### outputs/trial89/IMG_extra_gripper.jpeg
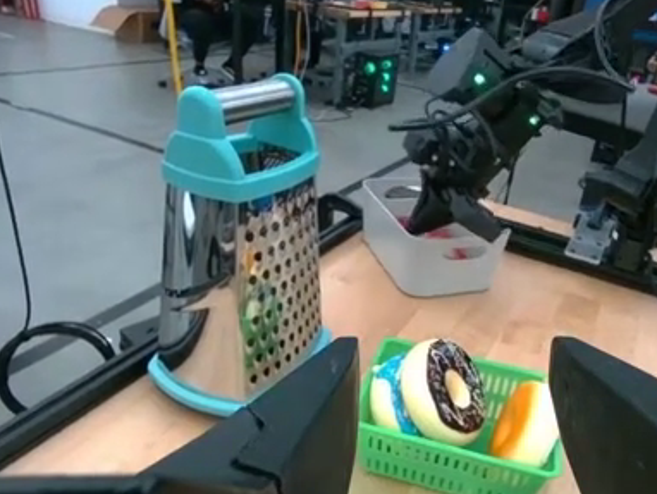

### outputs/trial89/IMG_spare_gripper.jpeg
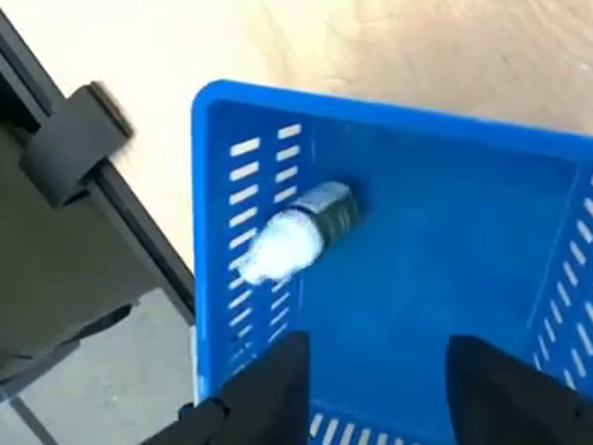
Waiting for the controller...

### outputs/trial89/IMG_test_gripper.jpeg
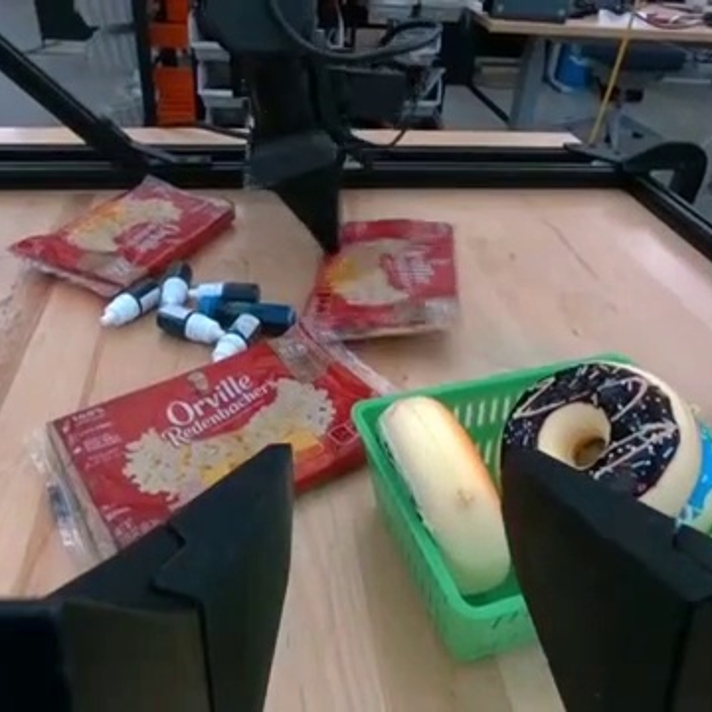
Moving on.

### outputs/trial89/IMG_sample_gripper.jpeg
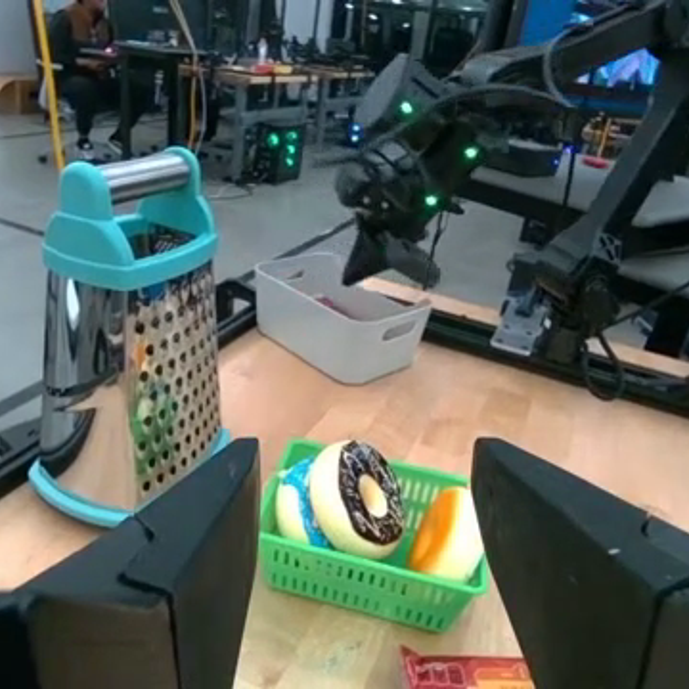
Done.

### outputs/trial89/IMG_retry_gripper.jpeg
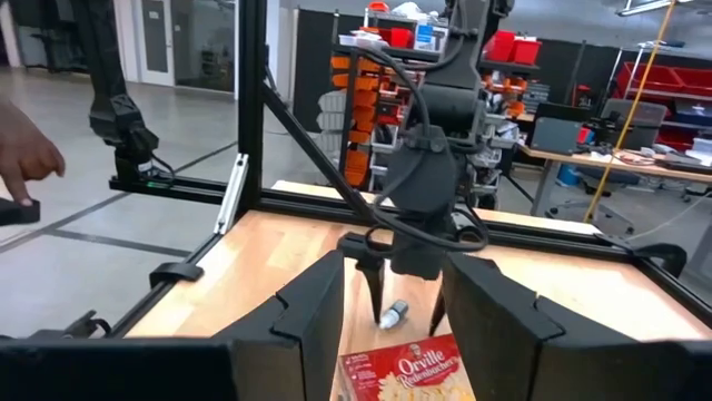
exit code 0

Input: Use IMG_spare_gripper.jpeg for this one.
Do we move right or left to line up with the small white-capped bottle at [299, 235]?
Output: left
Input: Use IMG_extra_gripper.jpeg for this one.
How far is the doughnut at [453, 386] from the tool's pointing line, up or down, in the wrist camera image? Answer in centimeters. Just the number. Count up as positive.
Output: -18.0
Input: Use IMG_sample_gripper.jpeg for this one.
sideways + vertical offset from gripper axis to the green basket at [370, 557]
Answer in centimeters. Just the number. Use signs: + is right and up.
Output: [+3.0, -20.7]
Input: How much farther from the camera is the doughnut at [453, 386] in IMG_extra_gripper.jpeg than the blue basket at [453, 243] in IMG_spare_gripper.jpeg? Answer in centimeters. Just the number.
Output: 23.7
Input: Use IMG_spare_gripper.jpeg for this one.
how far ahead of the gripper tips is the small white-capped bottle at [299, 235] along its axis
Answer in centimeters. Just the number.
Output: 5.6
